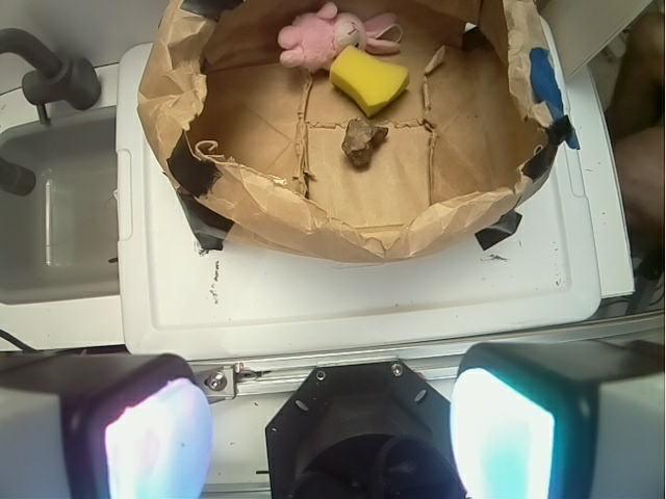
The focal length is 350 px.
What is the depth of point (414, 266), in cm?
27.8
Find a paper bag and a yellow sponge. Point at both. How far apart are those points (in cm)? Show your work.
Paper bag: pixel (244, 129), depth ≈ 29.0 cm
Yellow sponge: pixel (373, 82), depth ≈ 26.1 cm
Difference in the image plane ≈ 10.9 cm
Depth difference = 29.0 − 26.1 = 2.9 cm
Distance = √(difference in the image plane² + depth difference²) = √(10.9² + 2.9²) = 11.3 cm
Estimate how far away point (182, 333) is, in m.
0.279
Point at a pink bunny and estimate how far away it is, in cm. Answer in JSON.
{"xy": [315, 38], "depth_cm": 26.0}
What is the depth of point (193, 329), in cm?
27.9
